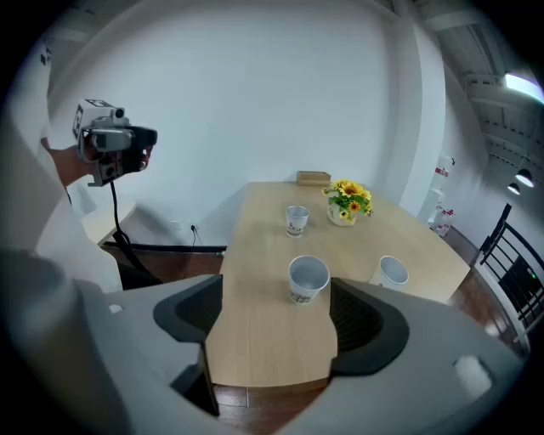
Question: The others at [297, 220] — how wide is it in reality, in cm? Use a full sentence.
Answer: The real width of the others at [297, 220] is roughly 6.6 cm.

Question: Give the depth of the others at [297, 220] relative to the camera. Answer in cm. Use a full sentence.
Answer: The camera sees the others at [297, 220] at a depth of 38.5 cm.

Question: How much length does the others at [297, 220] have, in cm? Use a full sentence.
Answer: Lengthwise, the others at [297, 220] comes in at around 9.8 cm.

